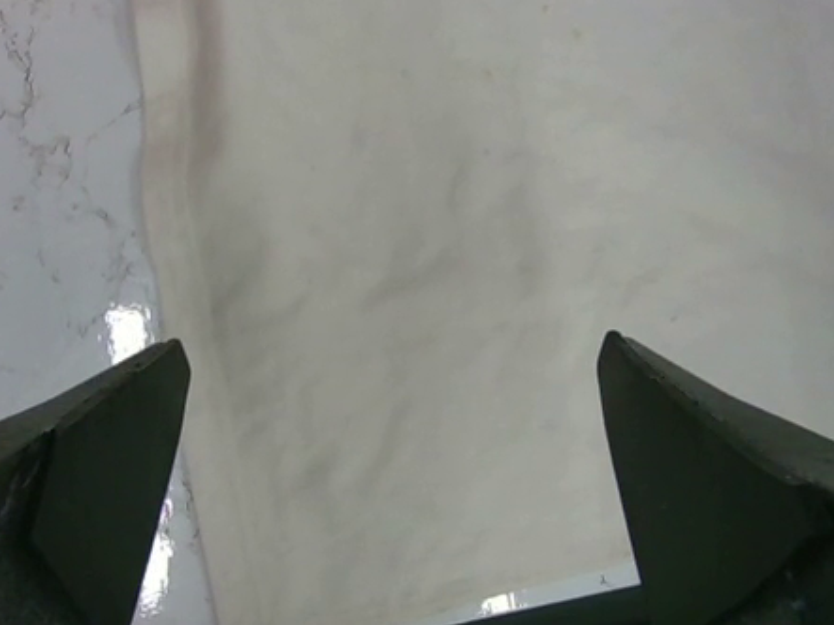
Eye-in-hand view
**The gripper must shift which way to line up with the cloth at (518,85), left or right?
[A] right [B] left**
[A]

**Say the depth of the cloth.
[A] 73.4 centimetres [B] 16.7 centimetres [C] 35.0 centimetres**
[C]

